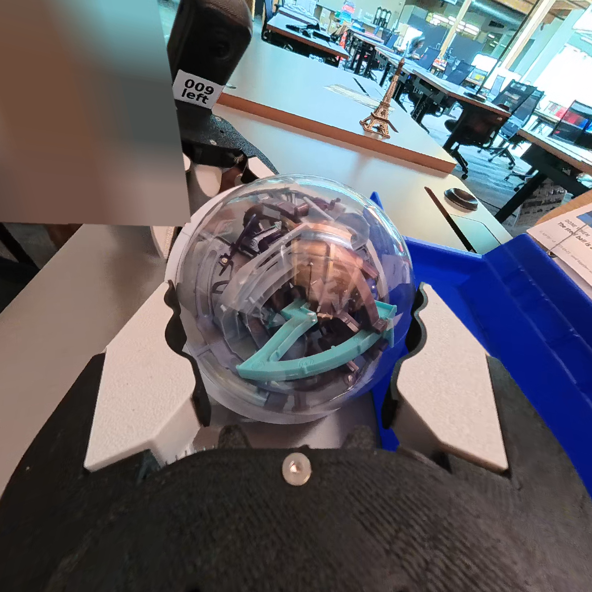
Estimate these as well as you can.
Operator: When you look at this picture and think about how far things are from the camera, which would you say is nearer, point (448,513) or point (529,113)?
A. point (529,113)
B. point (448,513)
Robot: B
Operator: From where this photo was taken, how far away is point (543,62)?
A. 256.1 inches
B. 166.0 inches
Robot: B
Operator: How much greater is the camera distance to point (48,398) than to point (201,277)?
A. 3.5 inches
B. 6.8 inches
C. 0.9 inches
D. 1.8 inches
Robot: D
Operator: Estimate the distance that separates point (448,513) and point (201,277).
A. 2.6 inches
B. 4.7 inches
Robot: B
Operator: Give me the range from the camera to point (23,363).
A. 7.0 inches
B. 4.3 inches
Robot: A
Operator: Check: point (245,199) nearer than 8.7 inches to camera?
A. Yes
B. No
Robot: A
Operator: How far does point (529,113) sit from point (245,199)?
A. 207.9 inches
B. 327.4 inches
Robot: A
